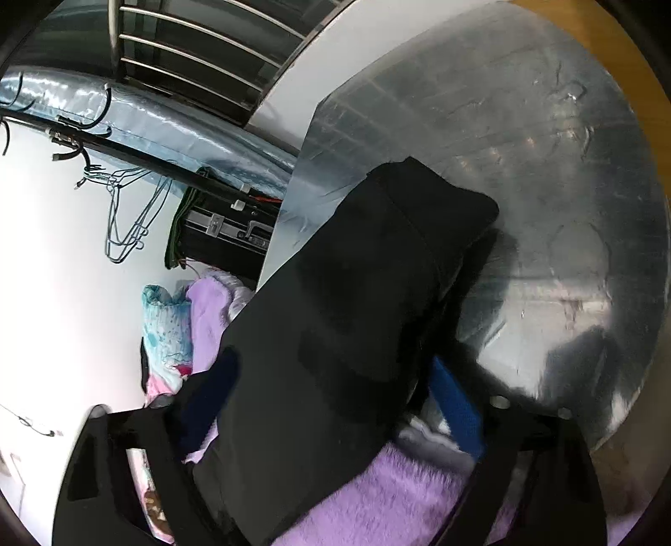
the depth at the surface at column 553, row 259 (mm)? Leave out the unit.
71
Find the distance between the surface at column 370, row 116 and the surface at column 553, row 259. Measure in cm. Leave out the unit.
23.7
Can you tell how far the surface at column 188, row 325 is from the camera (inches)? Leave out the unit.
32.6
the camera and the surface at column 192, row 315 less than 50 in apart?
yep
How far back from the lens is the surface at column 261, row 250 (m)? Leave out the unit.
0.875
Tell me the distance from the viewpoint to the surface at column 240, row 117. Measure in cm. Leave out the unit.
65.0
